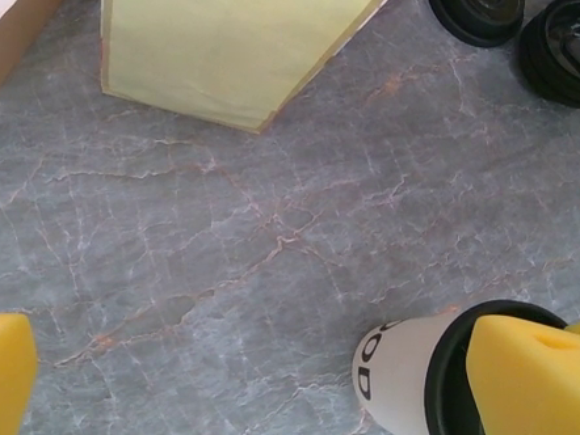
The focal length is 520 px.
Would a person facing the camera need to reach to their left to get the cup?
Answer:
Yes
Of right or left, which half of the picture contains the cup?
Answer:
Right
